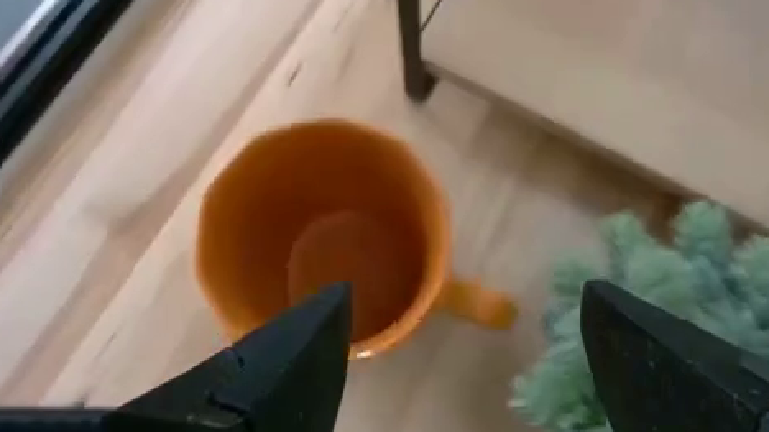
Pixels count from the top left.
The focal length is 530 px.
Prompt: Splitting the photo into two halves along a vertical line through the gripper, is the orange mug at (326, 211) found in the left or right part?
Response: Left

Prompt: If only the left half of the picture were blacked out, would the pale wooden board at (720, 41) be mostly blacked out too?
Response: No

